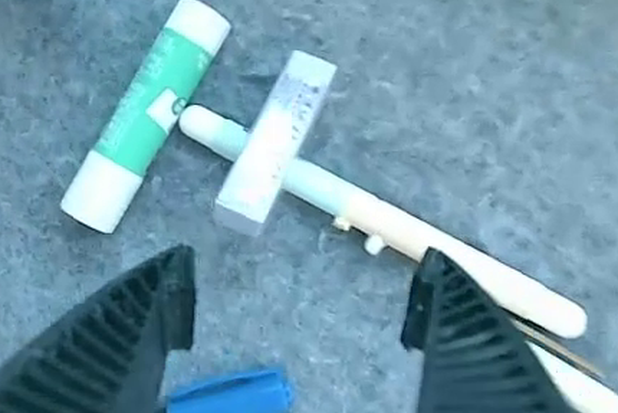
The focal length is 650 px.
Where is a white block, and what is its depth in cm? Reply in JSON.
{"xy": [276, 143], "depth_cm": 19.1}
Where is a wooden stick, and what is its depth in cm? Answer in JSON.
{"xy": [611, 409], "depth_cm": 19.2}
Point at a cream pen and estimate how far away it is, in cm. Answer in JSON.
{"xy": [395, 236], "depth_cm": 20.3}
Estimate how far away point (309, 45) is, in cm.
22.3
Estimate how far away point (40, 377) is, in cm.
9.1
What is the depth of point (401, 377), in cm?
20.6
